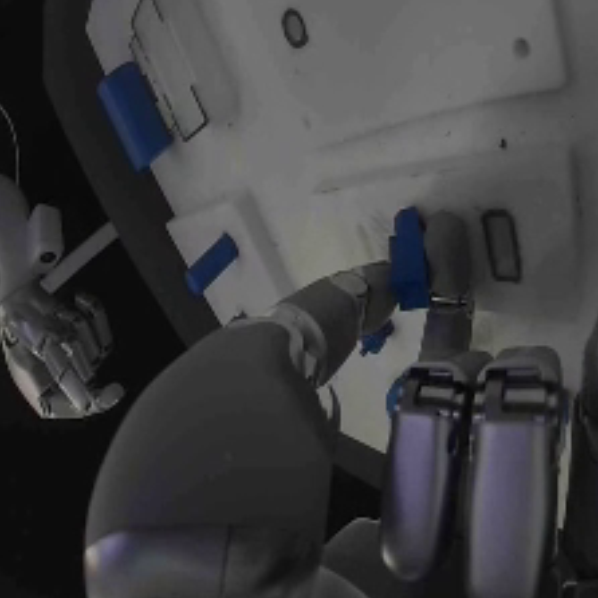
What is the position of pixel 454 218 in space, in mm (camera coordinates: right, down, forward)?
(53, -23, 116)

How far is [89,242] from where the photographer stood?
47.09 inches

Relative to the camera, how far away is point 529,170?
9.0 cm

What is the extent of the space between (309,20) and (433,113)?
0.054 m

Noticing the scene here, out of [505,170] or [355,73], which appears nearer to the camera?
[505,170]

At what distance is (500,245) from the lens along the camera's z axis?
4.35 inches

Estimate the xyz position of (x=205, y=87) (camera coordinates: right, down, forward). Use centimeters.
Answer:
(-5.0, -8.6, 17.5)

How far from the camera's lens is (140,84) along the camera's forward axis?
0.773ft

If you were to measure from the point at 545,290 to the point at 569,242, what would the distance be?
0.019m

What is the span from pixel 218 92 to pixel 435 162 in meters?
0.118

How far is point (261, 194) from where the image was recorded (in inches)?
8.57

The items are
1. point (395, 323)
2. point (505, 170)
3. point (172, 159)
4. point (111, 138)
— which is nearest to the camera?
point (505, 170)

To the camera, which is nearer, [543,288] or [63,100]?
[543,288]

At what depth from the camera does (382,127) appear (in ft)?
0.400

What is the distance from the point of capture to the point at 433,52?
0.308 feet

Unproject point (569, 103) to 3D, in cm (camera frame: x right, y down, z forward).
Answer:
(7.3, -4.6, 7.8)

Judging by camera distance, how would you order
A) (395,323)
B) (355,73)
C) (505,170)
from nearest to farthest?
(505,170), (355,73), (395,323)

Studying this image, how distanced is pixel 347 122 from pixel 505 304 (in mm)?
82

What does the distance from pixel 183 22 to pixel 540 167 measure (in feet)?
0.561

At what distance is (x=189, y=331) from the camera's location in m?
0.589

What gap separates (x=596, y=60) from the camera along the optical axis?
6.6 cm

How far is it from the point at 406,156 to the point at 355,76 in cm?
3.1

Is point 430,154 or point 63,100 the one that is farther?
point 63,100
